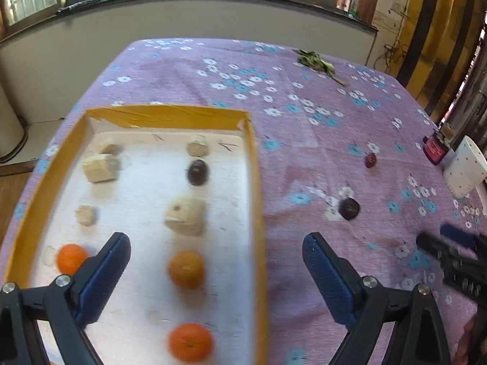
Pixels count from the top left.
Width of the dark plum at pixel (x=198, y=172) please. [inches] Tell me briefly. Best guess: 0.9 inches.
Can you tell how far the yellow-rimmed tray at pixel (x=257, y=176) is from the camera in inches? Tell me briefly. Somewhere near 8.0 inches.
Need the farther of the dark plum at pixel (x=198, y=172) and the red plum at pixel (x=370, y=160) from the camera. Tell me briefly. The red plum is further.
